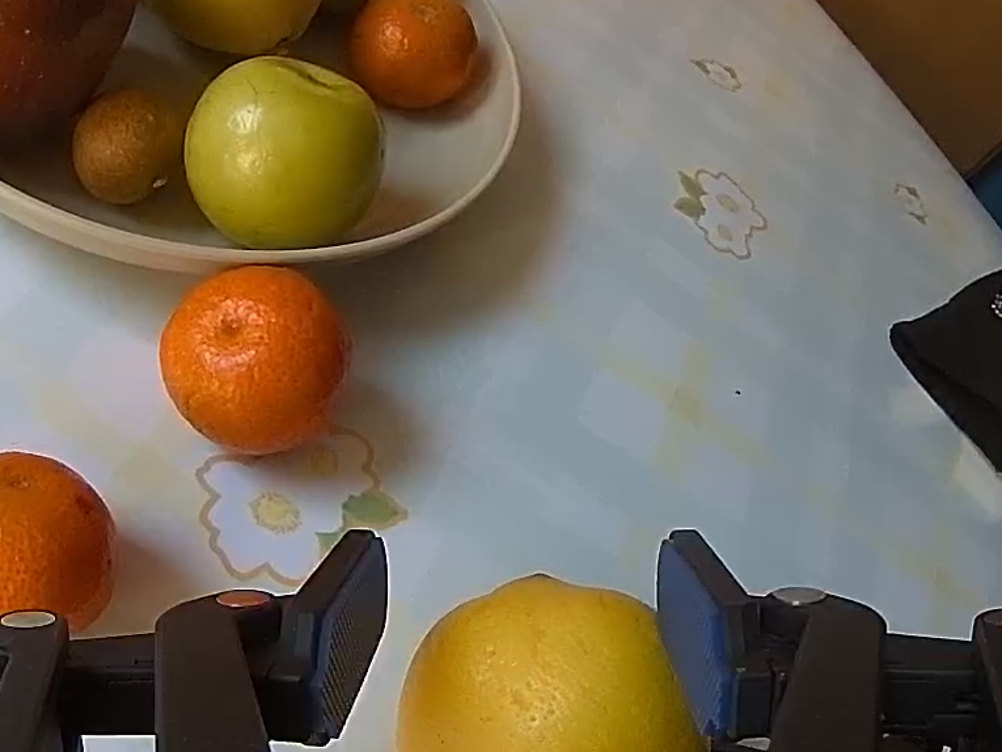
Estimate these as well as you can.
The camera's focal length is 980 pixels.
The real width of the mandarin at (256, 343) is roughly 39 mm.
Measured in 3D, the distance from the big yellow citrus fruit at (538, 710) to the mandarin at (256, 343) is 88 mm.
